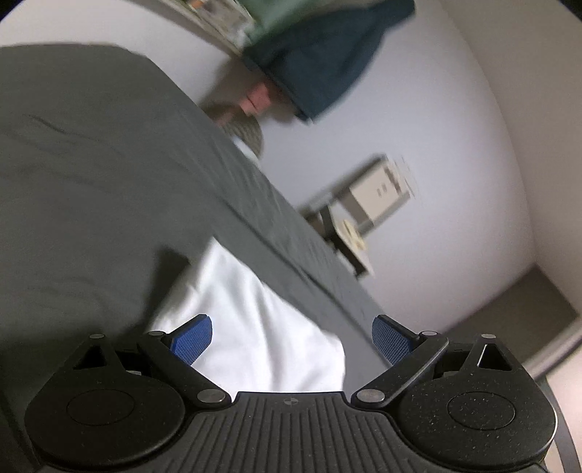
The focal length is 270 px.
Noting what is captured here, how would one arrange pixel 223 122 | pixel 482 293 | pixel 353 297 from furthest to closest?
pixel 482 293, pixel 223 122, pixel 353 297

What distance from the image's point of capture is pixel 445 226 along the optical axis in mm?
2057

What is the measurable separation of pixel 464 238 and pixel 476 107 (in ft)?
3.851

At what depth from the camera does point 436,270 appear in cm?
229.2

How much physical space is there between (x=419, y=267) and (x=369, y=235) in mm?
634

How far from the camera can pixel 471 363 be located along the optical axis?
0.219 ft

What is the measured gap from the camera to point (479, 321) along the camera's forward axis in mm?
2573

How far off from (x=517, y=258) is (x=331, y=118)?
2507 millimetres

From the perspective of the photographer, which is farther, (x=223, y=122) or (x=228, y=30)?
(x=223, y=122)

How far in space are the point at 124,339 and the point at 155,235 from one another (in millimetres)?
118

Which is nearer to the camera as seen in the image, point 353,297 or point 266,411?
point 266,411

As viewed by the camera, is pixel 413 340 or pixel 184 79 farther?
pixel 184 79

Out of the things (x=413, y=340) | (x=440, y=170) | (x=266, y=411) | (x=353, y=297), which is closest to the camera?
(x=266, y=411)

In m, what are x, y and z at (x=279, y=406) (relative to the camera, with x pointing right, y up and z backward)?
(-0.003, -0.037, -0.058)

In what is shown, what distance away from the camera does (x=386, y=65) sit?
1.402 metres

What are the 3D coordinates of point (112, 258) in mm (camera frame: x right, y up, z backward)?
(-148, -4, -189)

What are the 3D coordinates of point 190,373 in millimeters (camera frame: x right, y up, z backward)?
(-30, -36, -71)

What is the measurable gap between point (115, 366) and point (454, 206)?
2.397 metres

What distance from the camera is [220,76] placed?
126.7cm

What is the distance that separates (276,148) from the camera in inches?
68.24

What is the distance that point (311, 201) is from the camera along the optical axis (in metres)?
1.937

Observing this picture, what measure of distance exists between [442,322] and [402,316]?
23.99 inches

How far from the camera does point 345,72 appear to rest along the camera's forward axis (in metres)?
1.126
